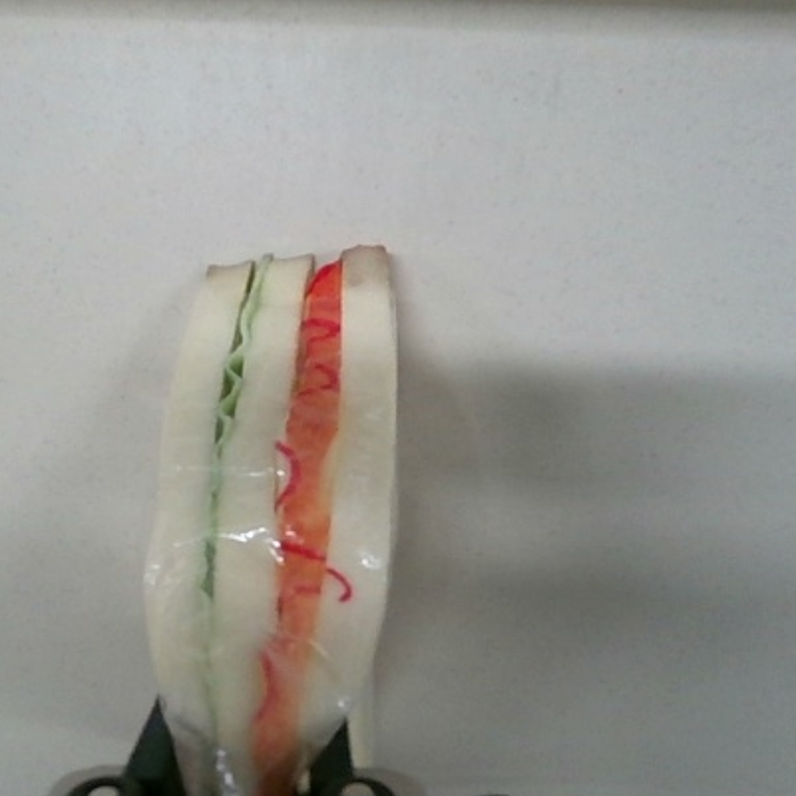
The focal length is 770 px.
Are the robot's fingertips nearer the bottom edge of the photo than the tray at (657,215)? Yes.
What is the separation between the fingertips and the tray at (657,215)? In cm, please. My estimate: 15.2 centimeters.
